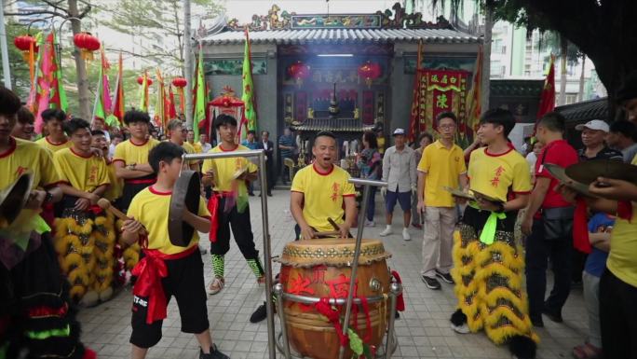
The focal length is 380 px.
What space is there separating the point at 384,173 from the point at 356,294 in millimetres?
4995

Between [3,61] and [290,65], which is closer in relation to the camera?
[3,61]

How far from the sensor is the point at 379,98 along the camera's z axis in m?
12.7

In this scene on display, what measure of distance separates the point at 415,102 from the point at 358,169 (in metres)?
3.66

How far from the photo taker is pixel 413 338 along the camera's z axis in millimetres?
3355

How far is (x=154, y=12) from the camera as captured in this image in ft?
67.9

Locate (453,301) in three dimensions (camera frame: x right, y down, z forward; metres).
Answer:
(1.48, 1.34, 4.13)

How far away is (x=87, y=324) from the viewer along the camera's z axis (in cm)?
361

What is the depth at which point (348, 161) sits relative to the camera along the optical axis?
9422 millimetres

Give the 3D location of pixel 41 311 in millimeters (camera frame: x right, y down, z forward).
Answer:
(-1775, 847, 2406)

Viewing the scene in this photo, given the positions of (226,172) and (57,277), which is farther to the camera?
(226,172)

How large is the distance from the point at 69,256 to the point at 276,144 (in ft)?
29.6

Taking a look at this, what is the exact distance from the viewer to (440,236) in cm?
460

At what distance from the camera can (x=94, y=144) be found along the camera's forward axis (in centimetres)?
436

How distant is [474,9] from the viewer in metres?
4.05

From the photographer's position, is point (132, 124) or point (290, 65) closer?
point (132, 124)

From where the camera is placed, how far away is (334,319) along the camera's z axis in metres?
2.07

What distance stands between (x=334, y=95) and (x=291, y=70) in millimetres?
1723

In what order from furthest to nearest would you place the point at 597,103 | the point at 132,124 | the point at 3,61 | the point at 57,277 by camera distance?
the point at 597,103
the point at 3,61
the point at 132,124
the point at 57,277

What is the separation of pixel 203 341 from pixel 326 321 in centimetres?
127

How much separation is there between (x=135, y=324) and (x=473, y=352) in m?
2.64

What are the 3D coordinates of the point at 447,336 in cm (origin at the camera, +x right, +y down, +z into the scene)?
(117, 142, 340)

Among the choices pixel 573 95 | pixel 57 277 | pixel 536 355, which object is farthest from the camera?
pixel 573 95
